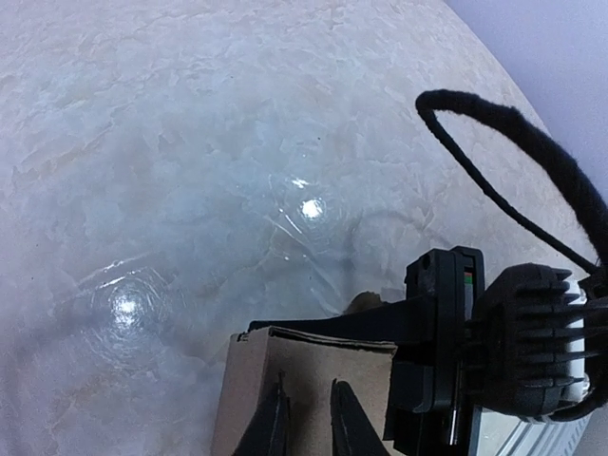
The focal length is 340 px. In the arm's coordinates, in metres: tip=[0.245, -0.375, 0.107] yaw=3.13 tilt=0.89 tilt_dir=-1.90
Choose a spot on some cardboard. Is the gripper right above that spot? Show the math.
Cardboard: pixel (311, 360)
Going straight down, the gripper lands at: (298, 391)
Offset right in the image ≈ 0.005 m
Offset up in the image ≈ 0.010 m
Image right, in the arm's axes = (cos(yaw), sin(yaw)) = (cos(3.13), sin(3.13)) = (-1.000, 0.012)
Image up, in the arm's axes = (-sin(yaw), cos(yaw)) = (-0.012, -1.000)
Move = offset right × image right + offset up × image up = 0.005 × (-1.000, 0.012) + 0.010 × (-0.012, -1.000) = (-0.005, -0.010) m
Target = tip + move = (0.245, -0.375) + (-0.005, -0.010) = (0.240, -0.385) m
Distance to move = √((-0.005)² + (-0.010)²) = 0.011 m
Lined up (within 0.02 m)? 0.011 < 0.02, so yes
